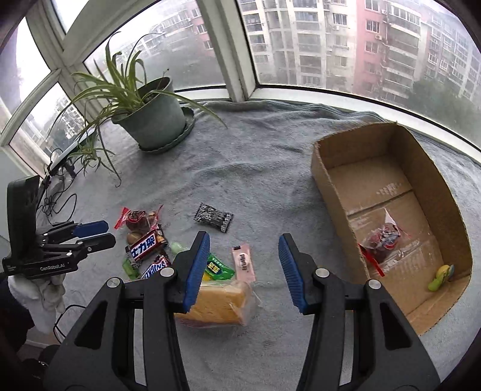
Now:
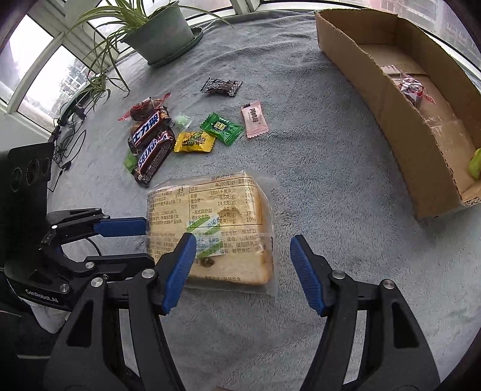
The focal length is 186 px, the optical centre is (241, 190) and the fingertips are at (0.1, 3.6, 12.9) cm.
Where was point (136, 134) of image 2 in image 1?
[134, 249]
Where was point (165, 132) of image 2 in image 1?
[162, 257]
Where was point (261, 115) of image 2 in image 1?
[249, 263]
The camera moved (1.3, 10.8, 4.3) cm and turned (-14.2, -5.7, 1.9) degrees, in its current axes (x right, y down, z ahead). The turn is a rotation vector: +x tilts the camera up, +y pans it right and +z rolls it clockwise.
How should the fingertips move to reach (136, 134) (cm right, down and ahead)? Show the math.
In image 1: (134, 249)
Lens distortion: too large to triangulate
Estimated depth: about 21.7 cm
Right of the camera: about -14.4 cm
Down from the camera: about -7.7 cm
Offset = (right, down, depth) - fingertips = (-14.4, -7.7, 21.7) - (0.1, 3.6, 12.9) = (-14.5, -11.3, 8.8) cm
Between the fingers? no
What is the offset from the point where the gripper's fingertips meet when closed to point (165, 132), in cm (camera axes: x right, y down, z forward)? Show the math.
In image 1: (162, 257)
Lens distortion: too large to triangulate
Estimated depth: about 20.9 cm
Right of the camera: about -9.5 cm
Down from the camera: about -7.2 cm
Offset = (right, down, depth) - fingertips = (-9.5, -7.2, 20.9) - (0.1, 3.6, 12.9) = (-9.6, -10.8, 8.0) cm
Between the fingers? no
